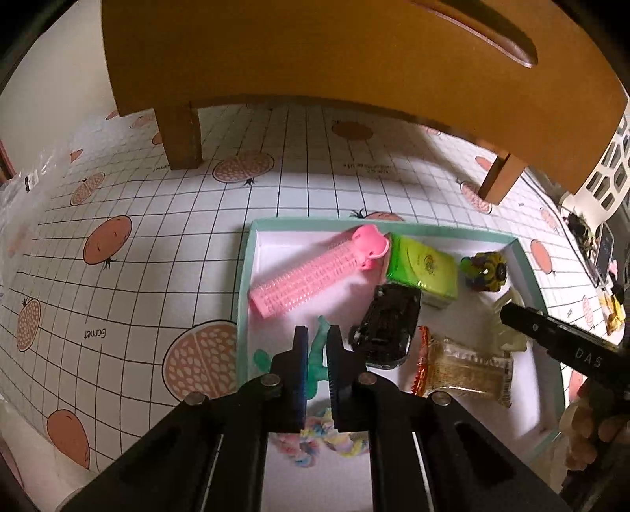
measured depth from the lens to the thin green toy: 142 mm
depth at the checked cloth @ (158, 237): 200 mm
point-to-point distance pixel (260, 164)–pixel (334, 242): 146 mm
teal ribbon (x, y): no teal ribbon visible
